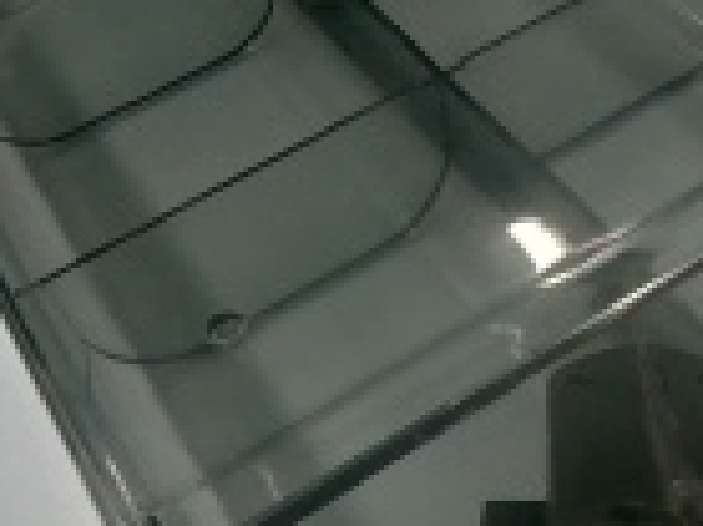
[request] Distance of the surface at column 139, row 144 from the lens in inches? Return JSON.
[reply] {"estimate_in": 7.8}
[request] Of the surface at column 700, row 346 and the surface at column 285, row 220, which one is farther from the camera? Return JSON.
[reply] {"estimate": "surface at column 285, row 220"}
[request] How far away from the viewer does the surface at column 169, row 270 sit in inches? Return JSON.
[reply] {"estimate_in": 7.0}
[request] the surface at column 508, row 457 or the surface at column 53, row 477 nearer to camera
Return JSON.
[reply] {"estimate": "surface at column 508, row 457"}
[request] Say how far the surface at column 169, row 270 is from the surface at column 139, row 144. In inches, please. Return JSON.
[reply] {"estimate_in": 1.2}
